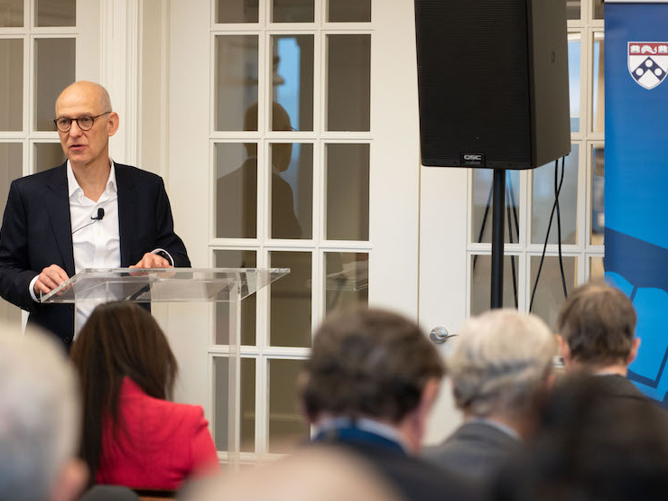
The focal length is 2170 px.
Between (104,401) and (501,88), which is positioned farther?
(501,88)

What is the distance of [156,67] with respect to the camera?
8.45 m

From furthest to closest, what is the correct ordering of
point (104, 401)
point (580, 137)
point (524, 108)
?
point (580, 137) > point (524, 108) > point (104, 401)

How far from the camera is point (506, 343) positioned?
4.14m

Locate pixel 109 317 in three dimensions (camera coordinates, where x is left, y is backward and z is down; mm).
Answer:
(514, -4983, 153)

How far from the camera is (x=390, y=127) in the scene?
823cm

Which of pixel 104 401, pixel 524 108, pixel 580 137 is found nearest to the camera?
pixel 104 401

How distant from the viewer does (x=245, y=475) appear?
5.74ft

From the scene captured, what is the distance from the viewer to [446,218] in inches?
319

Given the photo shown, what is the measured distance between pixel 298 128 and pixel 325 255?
1.66ft

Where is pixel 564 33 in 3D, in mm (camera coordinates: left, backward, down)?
(-764, -7176, -717)

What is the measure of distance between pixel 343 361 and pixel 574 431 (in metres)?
1.18

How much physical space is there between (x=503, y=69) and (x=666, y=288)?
0.91 metres

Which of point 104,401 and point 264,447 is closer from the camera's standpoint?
point 104,401

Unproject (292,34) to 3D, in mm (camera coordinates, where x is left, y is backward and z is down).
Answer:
(159, -8389, -833)

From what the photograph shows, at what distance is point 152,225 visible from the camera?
7.27 m

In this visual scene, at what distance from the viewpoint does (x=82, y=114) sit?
23.1 ft

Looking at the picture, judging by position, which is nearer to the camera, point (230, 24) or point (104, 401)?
point (104, 401)

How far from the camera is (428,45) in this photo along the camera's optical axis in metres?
6.75

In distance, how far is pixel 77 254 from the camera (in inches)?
281

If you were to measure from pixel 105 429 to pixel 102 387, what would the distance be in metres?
0.11

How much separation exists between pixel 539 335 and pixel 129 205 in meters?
3.19

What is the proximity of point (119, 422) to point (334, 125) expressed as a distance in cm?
376
